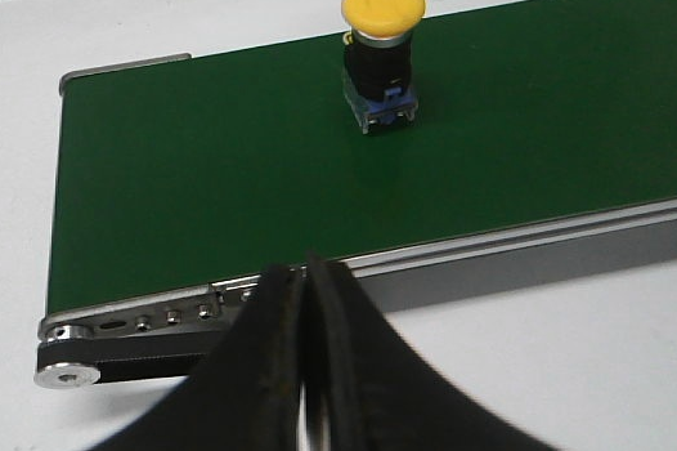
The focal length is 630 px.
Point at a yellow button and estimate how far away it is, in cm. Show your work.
Location: (384, 7)
Edges: (343, 6), (425, 6)
Span in pixels = 425 - 343 = 82 px
True span ≈ 3.6 cm
Depth = focal length * true span / span in pixels = 630 * 3.6 / 82 = 27.7 cm
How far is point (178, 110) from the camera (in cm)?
35.9
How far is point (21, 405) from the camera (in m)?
0.333
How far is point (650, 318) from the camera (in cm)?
33.8
